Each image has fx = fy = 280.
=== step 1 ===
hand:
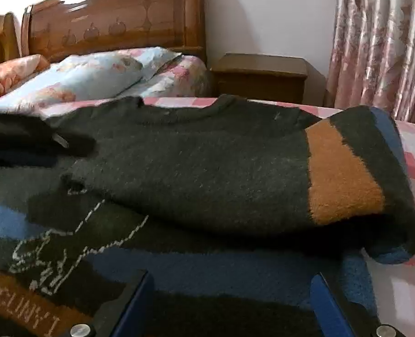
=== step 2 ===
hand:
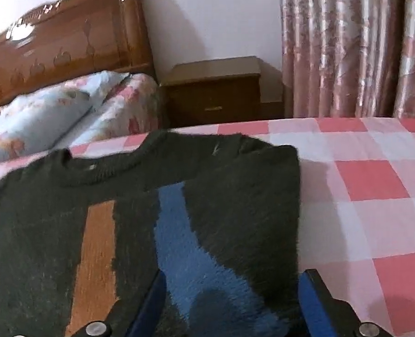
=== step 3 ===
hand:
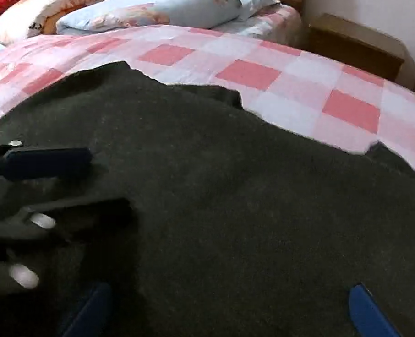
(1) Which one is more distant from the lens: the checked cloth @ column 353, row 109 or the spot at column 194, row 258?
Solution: The checked cloth @ column 353, row 109.
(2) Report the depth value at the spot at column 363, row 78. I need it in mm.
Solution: ~293 mm.
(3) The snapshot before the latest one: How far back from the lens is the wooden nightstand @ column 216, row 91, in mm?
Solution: ~1285 mm.
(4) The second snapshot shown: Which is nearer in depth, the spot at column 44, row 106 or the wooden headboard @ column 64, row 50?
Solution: The spot at column 44, row 106.
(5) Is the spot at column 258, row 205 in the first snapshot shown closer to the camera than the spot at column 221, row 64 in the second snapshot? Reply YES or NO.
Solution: YES.
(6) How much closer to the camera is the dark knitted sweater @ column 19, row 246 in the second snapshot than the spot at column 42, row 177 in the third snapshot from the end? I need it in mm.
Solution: 57 mm.
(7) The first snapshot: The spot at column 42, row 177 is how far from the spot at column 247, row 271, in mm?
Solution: ~224 mm.
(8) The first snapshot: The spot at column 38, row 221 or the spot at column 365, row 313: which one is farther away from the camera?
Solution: The spot at column 38, row 221.
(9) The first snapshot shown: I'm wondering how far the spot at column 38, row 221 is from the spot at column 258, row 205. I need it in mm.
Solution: ~180 mm.
